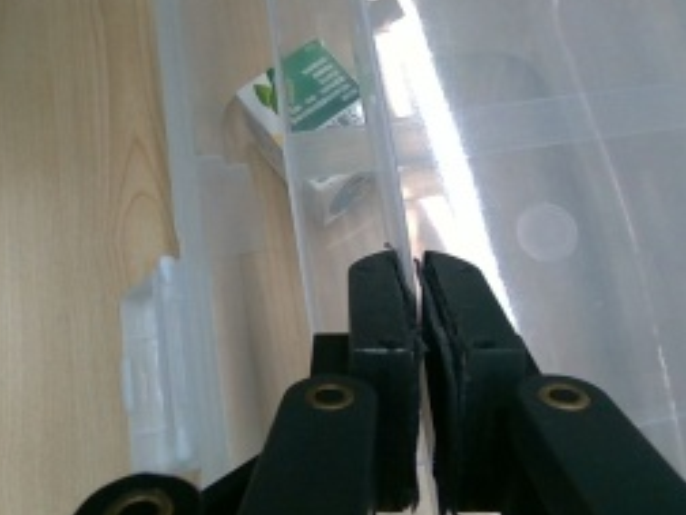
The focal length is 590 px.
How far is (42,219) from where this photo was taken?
0.951ft

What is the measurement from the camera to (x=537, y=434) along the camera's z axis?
6.6 centimetres

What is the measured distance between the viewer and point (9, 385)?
26.6 cm

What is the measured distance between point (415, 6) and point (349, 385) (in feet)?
0.528

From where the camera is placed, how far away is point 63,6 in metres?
0.326

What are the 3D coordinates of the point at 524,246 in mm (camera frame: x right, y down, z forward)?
(59, -4, 193)

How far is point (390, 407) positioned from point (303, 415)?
0.016m

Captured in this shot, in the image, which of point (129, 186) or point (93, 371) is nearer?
point (93, 371)

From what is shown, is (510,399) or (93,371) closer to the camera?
(510,399)

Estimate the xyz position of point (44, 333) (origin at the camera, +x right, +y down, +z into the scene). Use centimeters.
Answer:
(-13.7, 3.5, 27.4)

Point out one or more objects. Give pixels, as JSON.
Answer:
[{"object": "clear inner tray", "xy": [654, 211]}]

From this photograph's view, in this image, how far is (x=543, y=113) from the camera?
0.646 feet

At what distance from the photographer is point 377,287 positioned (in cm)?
9.8

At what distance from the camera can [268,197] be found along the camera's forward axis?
0.971 ft

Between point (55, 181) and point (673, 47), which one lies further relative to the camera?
point (55, 181)

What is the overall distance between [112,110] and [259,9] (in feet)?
0.318

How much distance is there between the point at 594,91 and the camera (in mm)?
199
